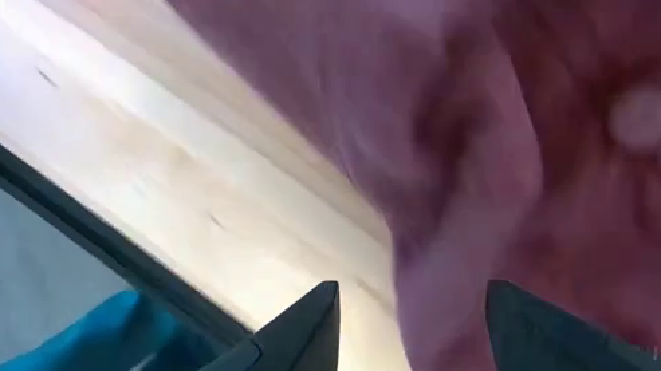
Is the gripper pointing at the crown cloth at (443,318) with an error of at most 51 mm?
Yes

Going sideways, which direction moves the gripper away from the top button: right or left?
left

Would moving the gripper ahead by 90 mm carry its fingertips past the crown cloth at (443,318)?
Yes

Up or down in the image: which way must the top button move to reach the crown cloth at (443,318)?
down

